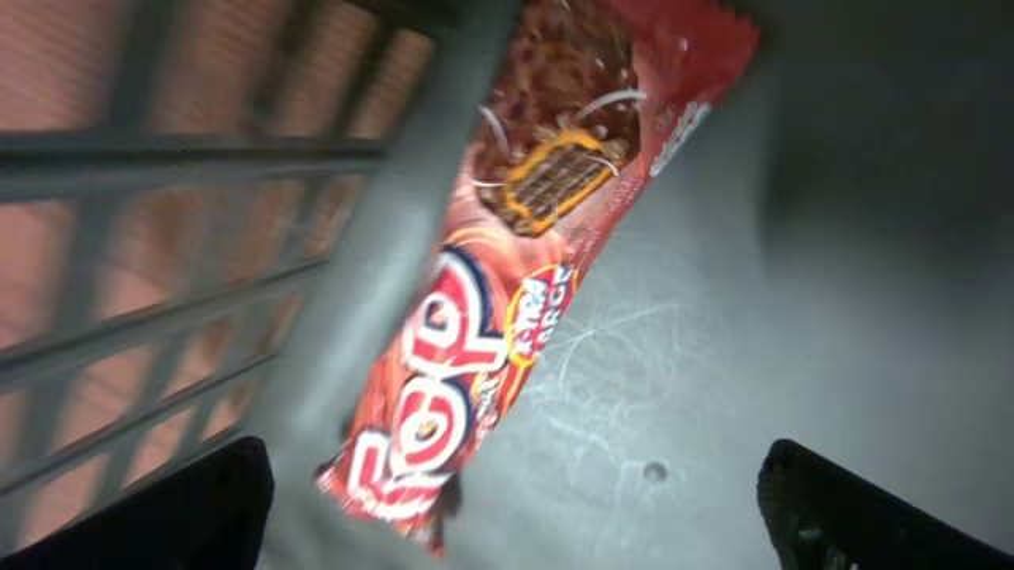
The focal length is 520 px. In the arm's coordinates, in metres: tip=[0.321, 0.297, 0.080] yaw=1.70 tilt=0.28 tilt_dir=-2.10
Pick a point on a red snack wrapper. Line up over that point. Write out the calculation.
Red snack wrapper: at (621, 65)
Going straight down, the gripper lands at: (552, 345)
Error right in the image ≈ 0.015 m
Error up in the image ≈ 0.075 m
Image right, in the arm's axes = (cos(yaw), sin(yaw)) = (cos(1.70), sin(1.70)) = (-0.129, 0.992)
Image up, in the arm's axes = (-sin(yaw), cos(yaw)) = (-0.992, -0.129)
Move = error right · image right + error up · image up = 0.015 · (-0.129, 0.992) + 0.075 · (-0.992, -0.129) = (-0.076, 0.005) m
Goal = tip + move = (0.321, 0.297) + (-0.076, 0.005) = (0.245, 0.302) m
Distance to move = √((-0.076)² + 0.005²) = 0.076 m
Lined up before the move (within 0.02 m)? 0.076 ≥ 0.02, so no
